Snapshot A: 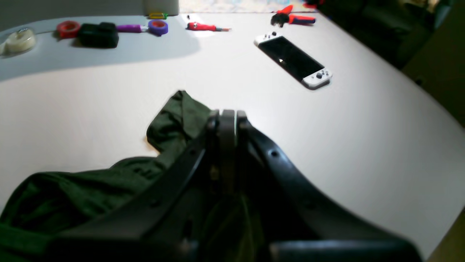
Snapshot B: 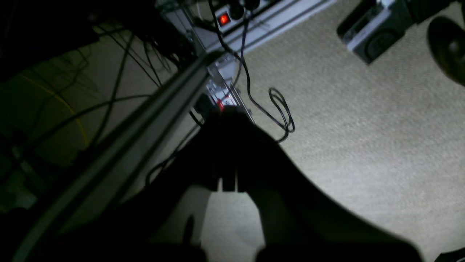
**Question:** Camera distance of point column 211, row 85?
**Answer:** 59.3 cm

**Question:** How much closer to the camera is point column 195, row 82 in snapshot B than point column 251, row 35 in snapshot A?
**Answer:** 17.6 cm

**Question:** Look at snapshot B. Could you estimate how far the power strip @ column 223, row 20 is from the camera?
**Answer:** 51.9 cm

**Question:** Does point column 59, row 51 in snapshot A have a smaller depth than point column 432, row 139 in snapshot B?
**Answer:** yes

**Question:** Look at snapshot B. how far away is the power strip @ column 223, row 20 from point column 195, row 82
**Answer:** 19.8 cm

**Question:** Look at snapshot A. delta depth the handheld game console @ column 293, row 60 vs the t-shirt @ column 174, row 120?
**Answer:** 19.5 cm

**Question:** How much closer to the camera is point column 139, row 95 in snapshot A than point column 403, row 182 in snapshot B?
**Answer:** 36.6 cm

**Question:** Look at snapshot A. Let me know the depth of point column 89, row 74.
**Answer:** 40.0 cm

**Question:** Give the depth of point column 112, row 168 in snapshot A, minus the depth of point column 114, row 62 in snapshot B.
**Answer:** -41.9 cm

